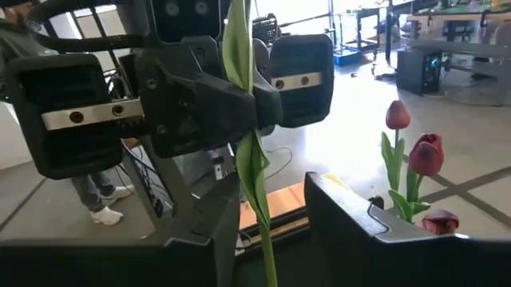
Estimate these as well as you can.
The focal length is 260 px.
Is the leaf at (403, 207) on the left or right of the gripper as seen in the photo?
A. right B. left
A
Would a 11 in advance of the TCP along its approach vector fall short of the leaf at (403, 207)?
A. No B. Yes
A
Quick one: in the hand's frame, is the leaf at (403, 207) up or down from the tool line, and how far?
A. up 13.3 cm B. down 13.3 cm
B
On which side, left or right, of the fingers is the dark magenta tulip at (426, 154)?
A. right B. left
A
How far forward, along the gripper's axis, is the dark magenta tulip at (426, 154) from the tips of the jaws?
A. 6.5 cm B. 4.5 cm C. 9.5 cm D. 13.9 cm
D
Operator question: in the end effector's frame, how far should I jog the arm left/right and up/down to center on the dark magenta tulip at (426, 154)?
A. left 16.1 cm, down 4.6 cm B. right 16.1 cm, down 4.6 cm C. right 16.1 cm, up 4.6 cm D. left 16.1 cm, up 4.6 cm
B
